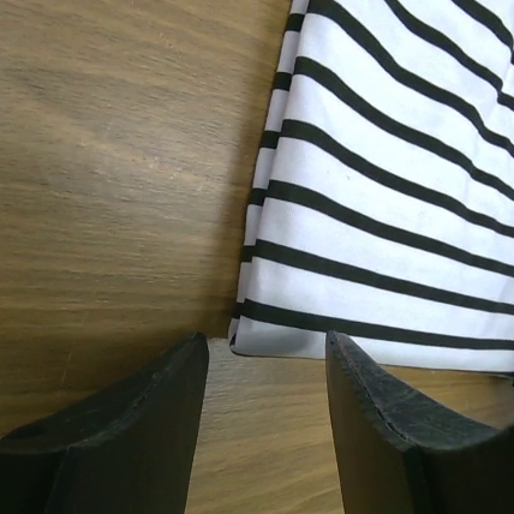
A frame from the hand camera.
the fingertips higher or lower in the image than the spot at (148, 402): higher
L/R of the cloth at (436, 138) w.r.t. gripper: right
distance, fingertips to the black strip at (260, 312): 1.1 cm
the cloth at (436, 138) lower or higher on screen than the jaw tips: higher
